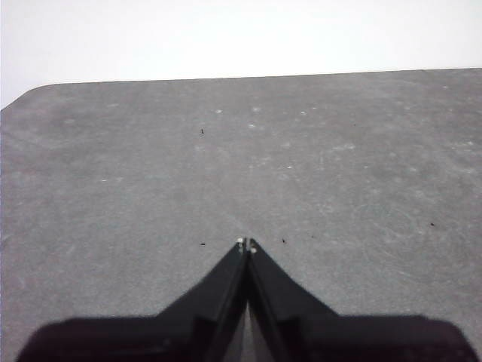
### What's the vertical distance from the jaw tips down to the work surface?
I'd estimate 119 millimeters.

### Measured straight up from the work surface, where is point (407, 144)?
Its height is 0 millimeters.

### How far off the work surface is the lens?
The camera is at 214 millimeters.

